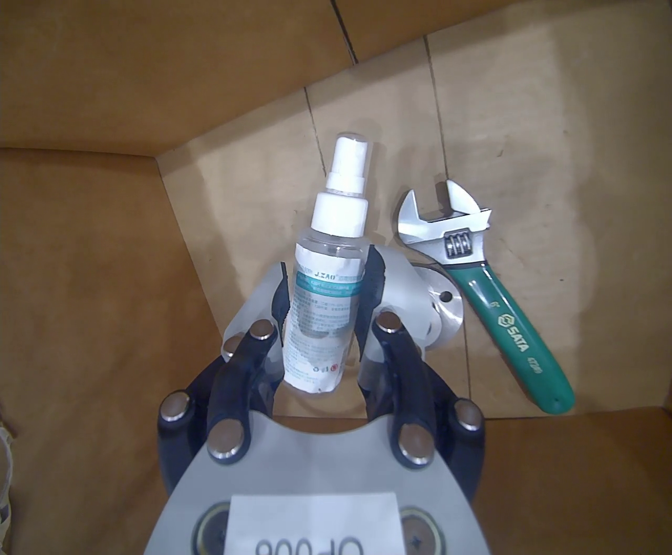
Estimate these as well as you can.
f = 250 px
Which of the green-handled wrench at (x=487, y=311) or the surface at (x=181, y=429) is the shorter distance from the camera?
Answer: the surface at (x=181, y=429)
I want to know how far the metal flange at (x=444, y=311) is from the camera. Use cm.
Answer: 13.5 cm
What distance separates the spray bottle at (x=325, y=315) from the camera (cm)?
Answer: 11.4 cm
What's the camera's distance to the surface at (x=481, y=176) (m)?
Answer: 0.117 m
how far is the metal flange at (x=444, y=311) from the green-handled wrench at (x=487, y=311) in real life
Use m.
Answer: 0.021 m
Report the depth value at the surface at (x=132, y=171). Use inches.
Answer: 6.0 in
